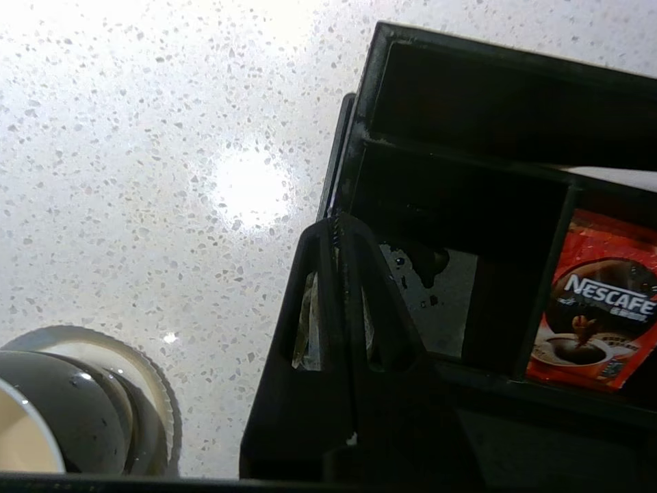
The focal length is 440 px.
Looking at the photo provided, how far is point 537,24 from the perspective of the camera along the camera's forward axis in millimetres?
260

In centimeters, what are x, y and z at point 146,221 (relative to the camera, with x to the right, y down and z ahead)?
(-10.1, -1.4, 23.3)

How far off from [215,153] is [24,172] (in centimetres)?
10.8

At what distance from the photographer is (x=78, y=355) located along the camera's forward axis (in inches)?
8.18

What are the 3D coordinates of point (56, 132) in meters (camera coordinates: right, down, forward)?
(-0.155, -0.065, 0.237)

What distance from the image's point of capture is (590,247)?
182 millimetres

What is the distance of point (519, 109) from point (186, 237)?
16.8 centimetres

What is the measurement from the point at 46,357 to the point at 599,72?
228 millimetres

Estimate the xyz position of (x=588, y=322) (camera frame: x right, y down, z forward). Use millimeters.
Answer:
(111, 33, 195)

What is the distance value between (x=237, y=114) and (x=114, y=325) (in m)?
0.133

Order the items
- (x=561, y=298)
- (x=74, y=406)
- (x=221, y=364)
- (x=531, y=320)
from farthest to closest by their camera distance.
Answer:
(x=221, y=364) > (x=561, y=298) > (x=531, y=320) > (x=74, y=406)

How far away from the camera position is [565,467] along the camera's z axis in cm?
21.5

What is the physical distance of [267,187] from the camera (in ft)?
0.778

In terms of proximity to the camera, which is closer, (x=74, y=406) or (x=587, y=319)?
(x=74, y=406)

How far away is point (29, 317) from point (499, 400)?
24.7 cm

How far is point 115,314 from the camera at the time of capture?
22.4 centimetres

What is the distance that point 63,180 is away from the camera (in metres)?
0.233

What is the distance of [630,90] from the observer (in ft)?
0.510

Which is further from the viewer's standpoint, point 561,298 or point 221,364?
point 221,364

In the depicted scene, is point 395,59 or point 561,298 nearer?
point 395,59

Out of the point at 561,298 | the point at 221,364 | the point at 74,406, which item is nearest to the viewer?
the point at 74,406

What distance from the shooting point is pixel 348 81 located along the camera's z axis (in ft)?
0.813
